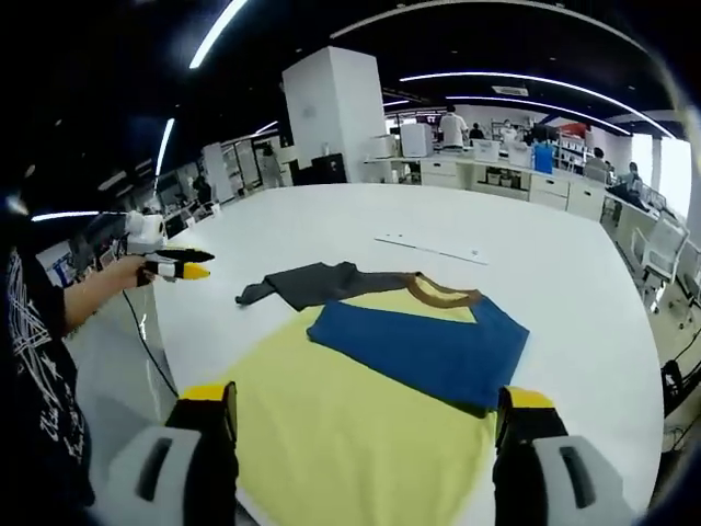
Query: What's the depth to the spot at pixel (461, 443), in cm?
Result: 17.7
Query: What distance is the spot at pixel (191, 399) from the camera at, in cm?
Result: 7.0
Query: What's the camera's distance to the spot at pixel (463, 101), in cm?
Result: 428.0
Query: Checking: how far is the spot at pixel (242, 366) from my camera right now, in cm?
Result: 30.2
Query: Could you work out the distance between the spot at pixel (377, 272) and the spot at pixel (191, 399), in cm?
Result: 41.8
